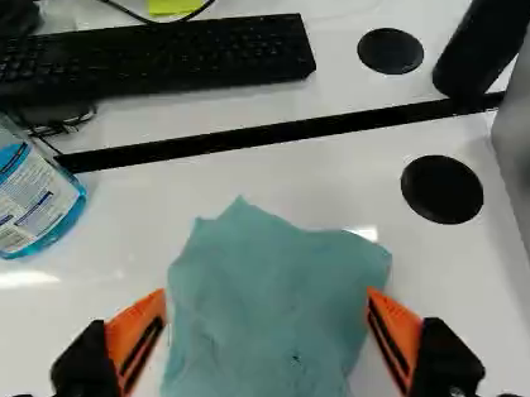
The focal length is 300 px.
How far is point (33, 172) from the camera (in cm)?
27.3
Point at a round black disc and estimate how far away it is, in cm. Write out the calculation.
Pixel: (444, 190)
Edges: (401, 190), (482, 190)
Apparent size = 482 - 401 = 81 px
Actual size ≈ 9.1 cm
Depth = focal length * actual size / apparent size = 300 * 9.1 / 81 = 33.7 cm
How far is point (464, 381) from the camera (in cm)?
11.1
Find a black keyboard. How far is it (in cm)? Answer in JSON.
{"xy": [149, 61], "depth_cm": 38.7}
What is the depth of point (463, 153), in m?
0.358
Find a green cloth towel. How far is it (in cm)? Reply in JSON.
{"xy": [268, 366], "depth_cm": 23.4}
